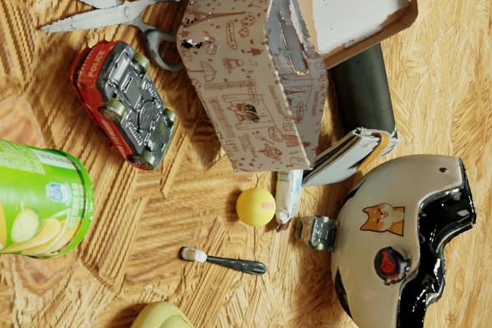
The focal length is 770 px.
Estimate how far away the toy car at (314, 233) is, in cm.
95.5
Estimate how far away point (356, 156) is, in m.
0.911
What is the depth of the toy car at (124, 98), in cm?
56.6
